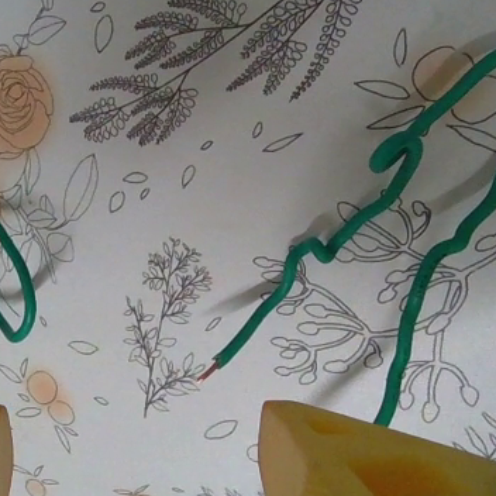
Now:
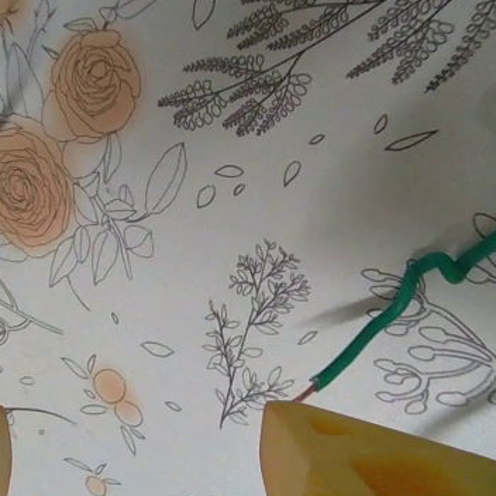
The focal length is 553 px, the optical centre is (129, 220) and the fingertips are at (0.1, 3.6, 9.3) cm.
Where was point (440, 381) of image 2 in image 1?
[325, 352]
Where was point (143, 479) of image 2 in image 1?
[78, 476]
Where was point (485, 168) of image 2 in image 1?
[342, 163]
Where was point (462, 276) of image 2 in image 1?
[333, 257]
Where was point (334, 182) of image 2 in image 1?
[224, 182]
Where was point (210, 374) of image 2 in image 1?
[132, 366]
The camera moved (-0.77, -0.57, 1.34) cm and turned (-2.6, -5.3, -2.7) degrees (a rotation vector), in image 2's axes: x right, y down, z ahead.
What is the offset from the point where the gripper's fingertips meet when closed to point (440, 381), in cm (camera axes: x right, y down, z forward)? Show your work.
Match in image 1: (325, 352)
Lens distortion: small
With the camera's turn undone = (325, 352) rotated by (2.6, 5.3, 2.7) degrees = (376, 341)
Parallax in x = 376 − 440 = -64 px
Pixels from centre = 376 − 129 = 247 px
Depth = (focal length × move right − pixels from centre × move ahead) / parallax = (553 × (-0.77) − 247 × 1.34) / (-64) = (-425.81 − 330.98) / (-64) = -756.79 / (-64) = 11.8 cm
Right of the camera = (x − centre x) × depth / focal length = (440 − 129) × 11.8 / 553 = 6.6 cm
Down from the camera = (y − centre y) × depth / focal length = (381 − 220) × 11.8 / 553 = 3.4 cm
From the fingertips = (right, down, depth) − fingertips = (6.6, 3.4, 11.8) − (0.1, 3.6, 9.3) = (6.5, -0.2, 2.5) cm
Between the fingers? no
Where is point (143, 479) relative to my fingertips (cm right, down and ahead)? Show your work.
Match in image 1: (78, 476)
Lens distortion: small
With the camera's turn undone = (78, 476) rotated by (2.6, 5.3, 2.7) degrees = (119, 444)
Parallax in y = 444 − 479 = -35 px
Pixels from centre = 444 − 220 = 224 px
Depth = (focal length × move down − pixels from centre × move ahead) / parallax = (553 × (-0.57) − 224 × 1.34) / (-35) = (-315.21 − 300.16) / (-35) = -615.37 / (-35) = 17.6 cm
Right of the camera = (x − centre x) × depth / focal length = (143 − 129) × 17.6 / 553 = 0.4 cm
Down from the camera = (y − centre y) × depth / focal length = (479 − 220) × 17.6 / 553 = 8.2 cm
From the fingertips = (right, down, depth) − fingertips = (0.4, 8.2, 17.6) − (0.1, 3.6, 9.3) = (0.3, 4.6, 8.3) cm
Between the fingers? no
